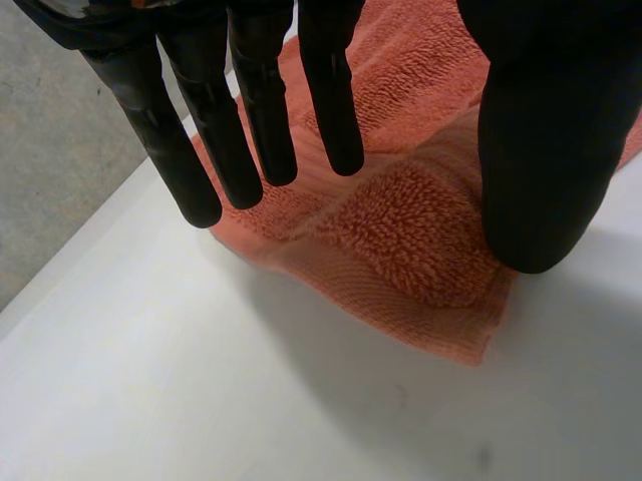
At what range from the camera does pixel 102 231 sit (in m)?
0.429

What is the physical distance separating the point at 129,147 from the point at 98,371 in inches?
16.81

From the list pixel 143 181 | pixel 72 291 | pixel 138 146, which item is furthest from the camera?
pixel 138 146

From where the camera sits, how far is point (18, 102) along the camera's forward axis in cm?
48.6

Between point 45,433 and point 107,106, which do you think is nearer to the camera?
point 45,433

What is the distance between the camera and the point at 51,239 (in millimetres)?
545

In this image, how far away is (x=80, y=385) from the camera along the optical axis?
0.226m

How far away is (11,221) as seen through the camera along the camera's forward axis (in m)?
0.517

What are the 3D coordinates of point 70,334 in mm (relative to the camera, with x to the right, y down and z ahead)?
(-175, 63, 272)

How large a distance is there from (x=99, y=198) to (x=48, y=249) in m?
0.097

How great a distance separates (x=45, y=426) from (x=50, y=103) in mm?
445

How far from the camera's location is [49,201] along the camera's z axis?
532 millimetres

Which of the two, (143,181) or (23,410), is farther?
(143,181)

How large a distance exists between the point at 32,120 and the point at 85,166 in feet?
0.259

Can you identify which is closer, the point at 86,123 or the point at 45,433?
the point at 45,433

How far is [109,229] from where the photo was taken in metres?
0.412

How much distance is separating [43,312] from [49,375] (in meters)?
0.114

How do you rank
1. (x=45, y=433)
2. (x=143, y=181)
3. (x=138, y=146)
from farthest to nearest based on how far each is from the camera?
(x=138, y=146) → (x=143, y=181) → (x=45, y=433)

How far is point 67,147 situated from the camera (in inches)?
20.69

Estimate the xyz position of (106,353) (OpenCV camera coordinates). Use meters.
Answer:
(-0.127, 0.064, 0.230)

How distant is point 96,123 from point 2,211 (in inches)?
6.54

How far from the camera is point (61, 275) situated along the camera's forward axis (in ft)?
1.435

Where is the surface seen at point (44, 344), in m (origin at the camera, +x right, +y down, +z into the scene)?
(-0.208, 0.075, 0.292)
